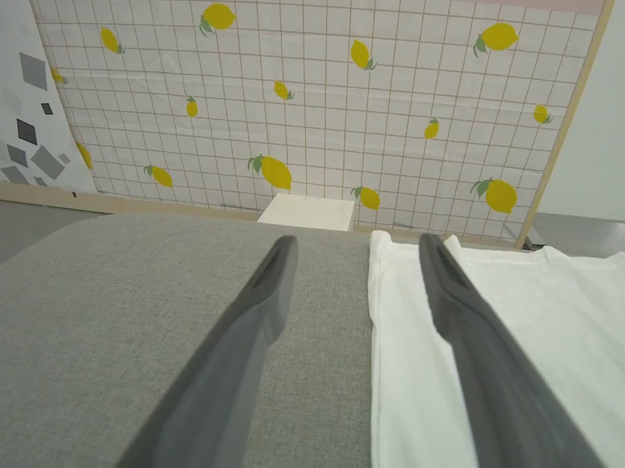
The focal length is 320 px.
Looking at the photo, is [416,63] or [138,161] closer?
[416,63]

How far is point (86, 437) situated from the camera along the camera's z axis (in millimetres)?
180

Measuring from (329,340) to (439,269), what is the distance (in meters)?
0.140

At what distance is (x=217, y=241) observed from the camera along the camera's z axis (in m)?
0.349

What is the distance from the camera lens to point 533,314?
23.9 cm

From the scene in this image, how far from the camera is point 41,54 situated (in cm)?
81.7

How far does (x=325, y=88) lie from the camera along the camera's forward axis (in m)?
0.730

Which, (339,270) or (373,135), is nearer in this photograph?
(339,270)

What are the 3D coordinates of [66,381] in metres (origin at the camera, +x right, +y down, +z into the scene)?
(-0.152, 0.091, 0.210)

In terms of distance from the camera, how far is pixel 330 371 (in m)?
0.205

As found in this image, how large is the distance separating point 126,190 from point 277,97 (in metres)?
0.578

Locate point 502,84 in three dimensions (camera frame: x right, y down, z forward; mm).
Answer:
(410, -326, 639)

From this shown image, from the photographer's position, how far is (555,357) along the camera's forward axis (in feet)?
0.670

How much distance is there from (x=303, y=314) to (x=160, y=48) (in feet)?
2.600

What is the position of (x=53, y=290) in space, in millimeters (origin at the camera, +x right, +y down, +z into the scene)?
(-218, 48, 288)

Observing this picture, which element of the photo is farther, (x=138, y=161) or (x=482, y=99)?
(x=138, y=161)

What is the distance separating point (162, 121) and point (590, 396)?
97.4cm

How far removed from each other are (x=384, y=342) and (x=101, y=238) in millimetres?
319

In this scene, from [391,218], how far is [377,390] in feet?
2.393

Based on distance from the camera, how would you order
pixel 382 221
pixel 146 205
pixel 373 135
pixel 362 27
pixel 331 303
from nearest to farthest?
pixel 331 303 < pixel 362 27 < pixel 373 135 < pixel 382 221 < pixel 146 205

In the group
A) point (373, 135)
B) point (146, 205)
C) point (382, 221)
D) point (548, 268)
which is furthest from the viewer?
point (146, 205)

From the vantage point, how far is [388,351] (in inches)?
8.42

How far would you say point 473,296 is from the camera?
89mm
